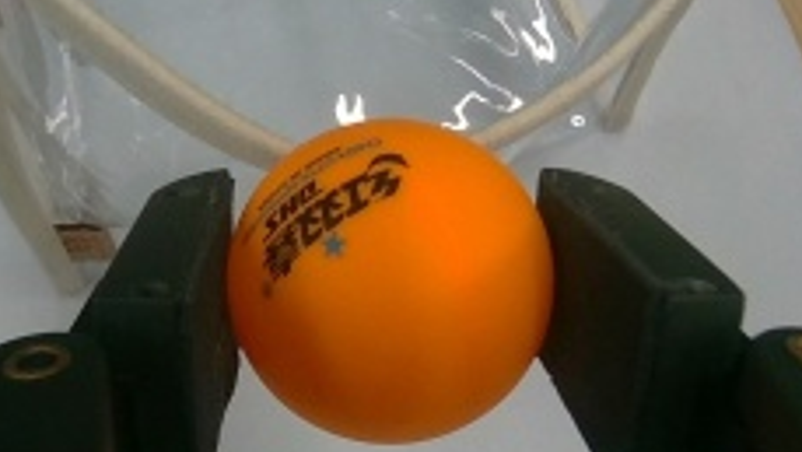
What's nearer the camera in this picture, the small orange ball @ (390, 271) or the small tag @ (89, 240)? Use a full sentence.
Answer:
In the comparison between the small orange ball @ (390, 271) and the small tag @ (89, 240), the closer to the camera is the small orange ball.
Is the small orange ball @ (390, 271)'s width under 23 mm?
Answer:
nope
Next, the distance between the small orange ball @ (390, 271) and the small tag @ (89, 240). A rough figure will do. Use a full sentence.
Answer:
Between the small orange ball @ (390, 271) and the small tag @ (89, 240), the distance is 21 cm.
